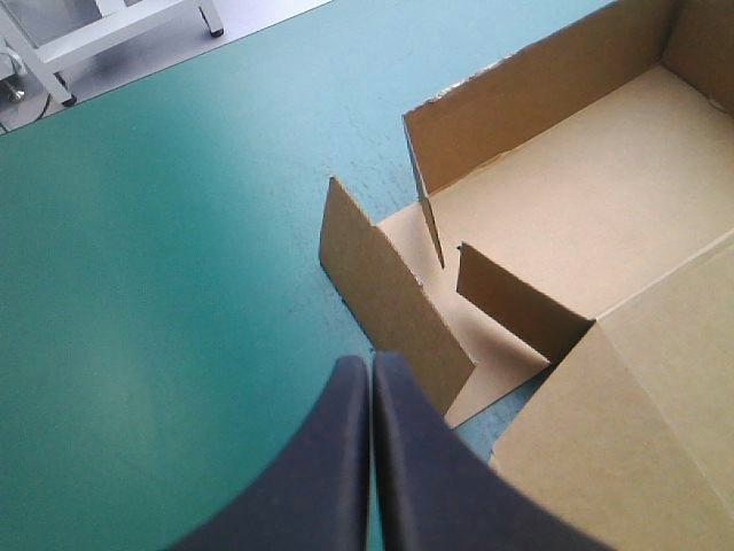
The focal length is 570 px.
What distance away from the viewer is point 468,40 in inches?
23.68

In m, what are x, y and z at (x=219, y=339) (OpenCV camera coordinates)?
(-0.116, 0.075, 0.460)

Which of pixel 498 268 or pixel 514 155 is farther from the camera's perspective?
pixel 514 155

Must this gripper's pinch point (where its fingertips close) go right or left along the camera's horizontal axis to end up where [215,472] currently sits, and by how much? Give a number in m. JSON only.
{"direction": "left", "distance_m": 0.106}

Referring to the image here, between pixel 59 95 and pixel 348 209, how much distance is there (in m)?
1.605

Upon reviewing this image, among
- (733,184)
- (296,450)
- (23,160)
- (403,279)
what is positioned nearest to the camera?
(296,450)

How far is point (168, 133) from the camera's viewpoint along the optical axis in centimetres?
59.6

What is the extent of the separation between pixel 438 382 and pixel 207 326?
209mm

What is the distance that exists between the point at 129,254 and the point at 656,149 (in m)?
0.474

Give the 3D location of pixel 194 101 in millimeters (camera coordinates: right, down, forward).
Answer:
(-181, -157, 615)

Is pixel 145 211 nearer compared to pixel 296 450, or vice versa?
pixel 296 450

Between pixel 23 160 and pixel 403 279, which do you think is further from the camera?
pixel 23 160

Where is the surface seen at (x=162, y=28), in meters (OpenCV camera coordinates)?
(-0.645, -0.706, 1.844)

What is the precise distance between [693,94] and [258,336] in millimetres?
439

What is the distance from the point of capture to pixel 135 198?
555 mm

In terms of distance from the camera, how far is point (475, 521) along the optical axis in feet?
0.205

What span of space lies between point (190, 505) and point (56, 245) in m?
0.285

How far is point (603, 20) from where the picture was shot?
0.445 metres

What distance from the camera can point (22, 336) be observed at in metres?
0.490

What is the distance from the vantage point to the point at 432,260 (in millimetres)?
468

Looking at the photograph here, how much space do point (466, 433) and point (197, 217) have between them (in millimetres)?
307

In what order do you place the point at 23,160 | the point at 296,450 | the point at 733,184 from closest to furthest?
the point at 296,450, the point at 733,184, the point at 23,160

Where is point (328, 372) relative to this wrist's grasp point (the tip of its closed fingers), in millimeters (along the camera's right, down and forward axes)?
(-27, 64, 311)

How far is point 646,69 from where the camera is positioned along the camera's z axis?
52.9 cm

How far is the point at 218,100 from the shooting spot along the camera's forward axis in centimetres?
61.1

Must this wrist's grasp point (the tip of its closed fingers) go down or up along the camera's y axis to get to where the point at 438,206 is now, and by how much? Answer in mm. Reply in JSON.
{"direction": "up", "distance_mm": 67}

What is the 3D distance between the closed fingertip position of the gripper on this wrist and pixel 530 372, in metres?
0.316
